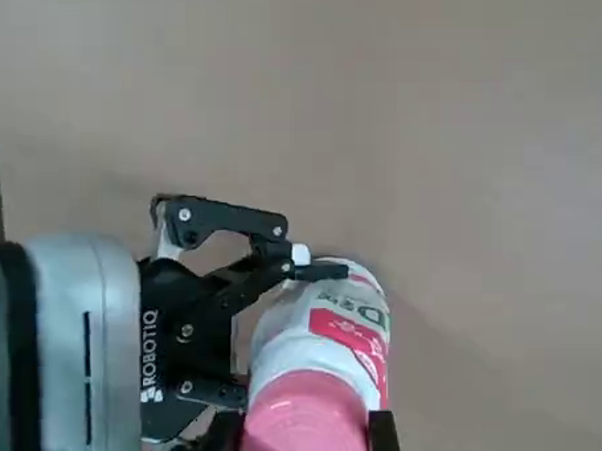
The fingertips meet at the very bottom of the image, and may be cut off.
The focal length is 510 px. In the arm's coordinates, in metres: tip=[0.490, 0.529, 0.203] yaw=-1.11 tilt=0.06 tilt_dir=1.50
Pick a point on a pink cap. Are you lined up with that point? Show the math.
Pink cap: pixel (304, 446)
Going straight down, the gripper lands at: (307, 431)
Gap right in the image ≈ 0.000 m
Gap up in the image ≈ 0.000 m
Image right, in the arm's axes = (cos(yaw), sin(yaw)) = (cos(-1.11), sin(-1.11)) = (0.445, -0.896)
Image up, in the arm's axes = (-sin(yaw), cos(yaw)) = (0.896, 0.445)
Move = gap right × image right + gap up × image up = 0.000 × (0.445, -0.896) + 0.000 × (0.896, 0.445) = (0.000, 0.000) m
Target = tip + move = (0.490, 0.529) + (0.000, 0.000) = (0.490, 0.529) m
Length of the move = √(0.000² + 0.000²) = 0.000 m
Lined up (within 0.02 m)? 0.000 < 0.02, so yes
